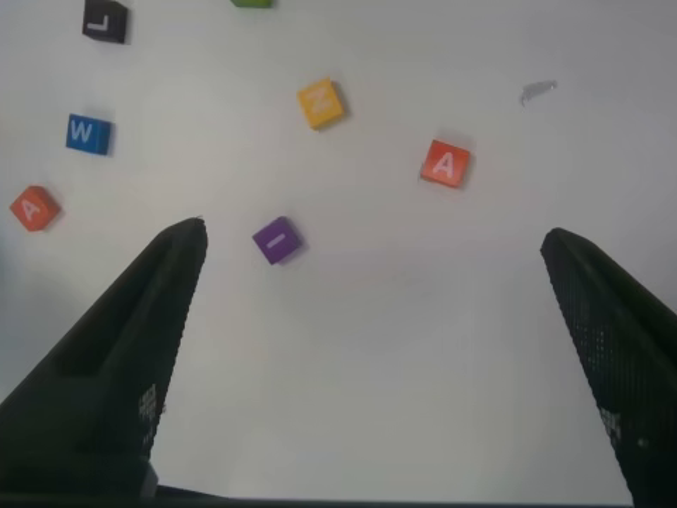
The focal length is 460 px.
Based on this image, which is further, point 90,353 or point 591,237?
point 591,237

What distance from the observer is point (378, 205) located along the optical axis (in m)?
0.379

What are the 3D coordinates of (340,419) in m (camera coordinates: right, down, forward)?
(0.002, 0.148, 0.406)

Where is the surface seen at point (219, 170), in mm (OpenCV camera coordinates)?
(-102, -72, 393)

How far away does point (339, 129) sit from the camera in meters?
0.376

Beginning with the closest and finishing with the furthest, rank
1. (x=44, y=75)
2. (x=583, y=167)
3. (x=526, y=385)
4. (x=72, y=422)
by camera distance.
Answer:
1. (x=72, y=422)
2. (x=583, y=167)
3. (x=526, y=385)
4. (x=44, y=75)

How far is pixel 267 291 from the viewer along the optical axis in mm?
401

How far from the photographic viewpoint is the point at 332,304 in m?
0.395

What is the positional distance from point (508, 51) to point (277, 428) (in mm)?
371

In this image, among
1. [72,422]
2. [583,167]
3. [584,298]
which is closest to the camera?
[72,422]

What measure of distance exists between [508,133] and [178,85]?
10.84 inches

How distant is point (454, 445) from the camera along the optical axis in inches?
15.54

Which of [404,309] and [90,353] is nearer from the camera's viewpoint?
[90,353]

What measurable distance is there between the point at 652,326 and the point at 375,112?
1.021 ft

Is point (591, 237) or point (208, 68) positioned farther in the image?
point (208, 68)

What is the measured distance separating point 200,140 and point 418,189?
18.9cm

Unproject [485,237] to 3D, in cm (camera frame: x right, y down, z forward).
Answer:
(11.9, -1.3, 37.0)

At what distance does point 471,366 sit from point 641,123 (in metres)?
0.229

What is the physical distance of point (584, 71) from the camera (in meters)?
0.345

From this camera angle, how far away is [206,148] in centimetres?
39.3

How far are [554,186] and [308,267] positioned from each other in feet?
0.685

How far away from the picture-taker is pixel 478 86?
0.357 meters

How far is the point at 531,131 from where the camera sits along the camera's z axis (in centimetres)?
35.6
